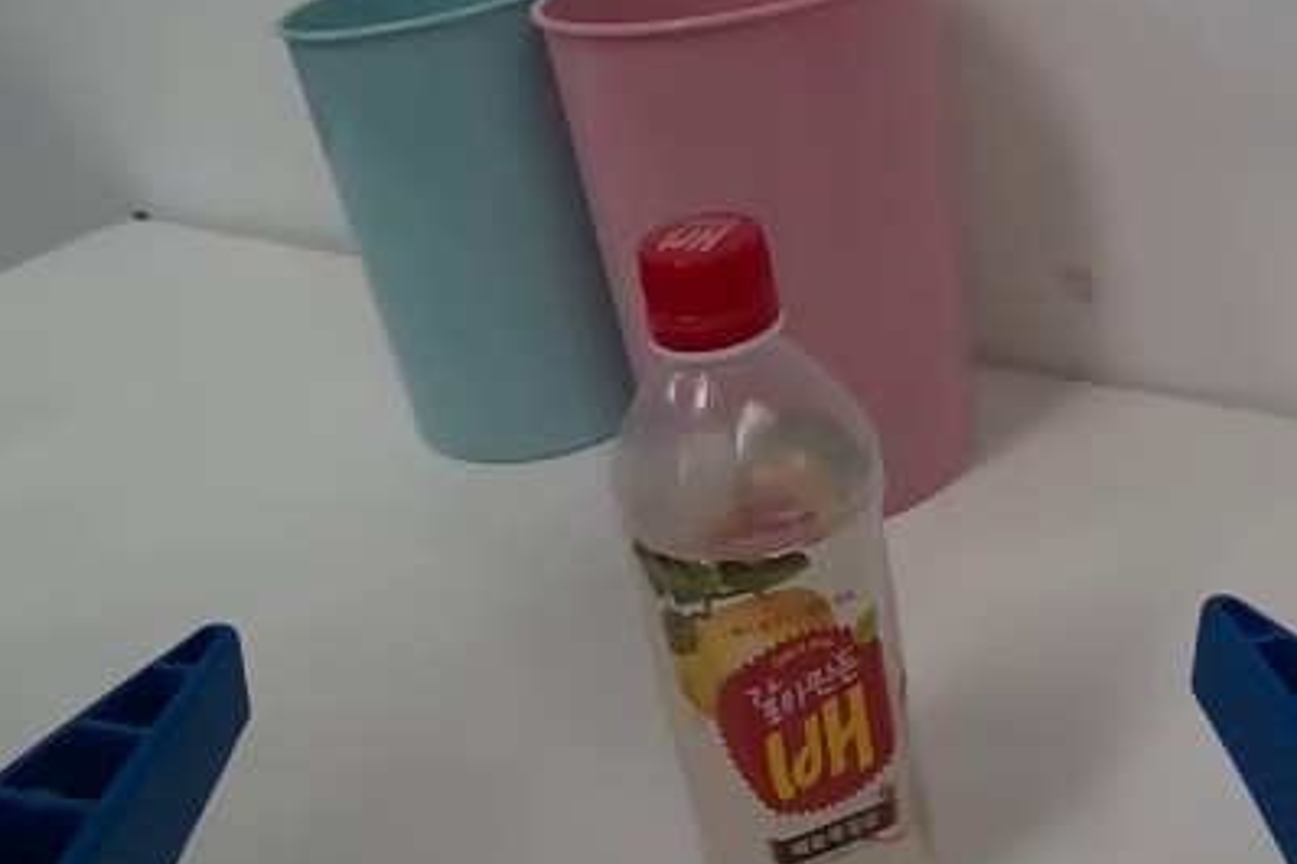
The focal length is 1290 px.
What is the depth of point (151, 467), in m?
0.70
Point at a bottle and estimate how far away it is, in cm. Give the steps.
Position in the image: (773, 604)
Opposite edges: (651, 613), (887, 566)
Size in pixels = √((887 − 651)² + (613 − 566)²) = 241 px
Actual size ≈ 6.0 cm
Distance from the camera = focal length × actual size / size in pixels = 1290 × 6.0 / 241 = 32.1 cm
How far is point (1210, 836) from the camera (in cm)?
36.9
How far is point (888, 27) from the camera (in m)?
0.46
